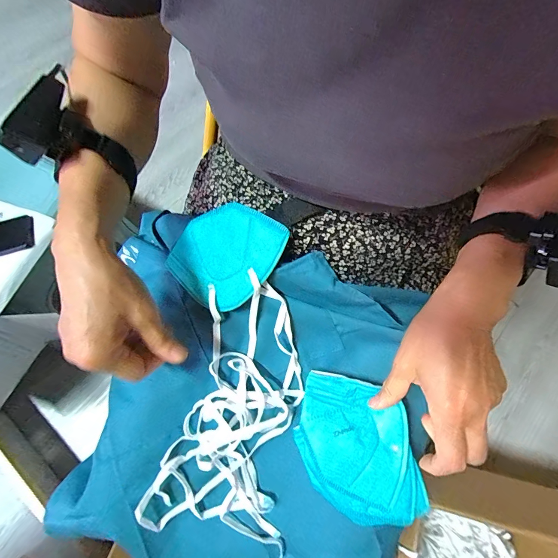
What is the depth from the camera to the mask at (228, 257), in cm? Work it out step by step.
Edges: (258, 211), (197, 302)
Physical size across the view: about 11.6 cm
Size in the image = sqrt((258 - 197)^2 + (302 - 211)^2) = 110 px
Focal length: about 330 px
Depth = focal length * physical size / size in the image = 330 * 11.6 / 110 = 34.8 cm
